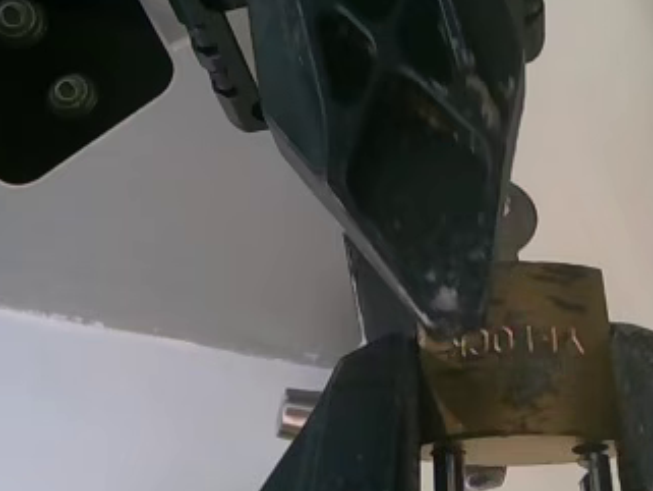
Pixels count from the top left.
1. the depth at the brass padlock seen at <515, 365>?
0.091 metres
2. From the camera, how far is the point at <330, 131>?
0.085 metres
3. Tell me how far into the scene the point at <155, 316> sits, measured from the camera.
0.803 metres
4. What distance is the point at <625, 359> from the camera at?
0.087 metres
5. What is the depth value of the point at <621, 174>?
0.302 metres
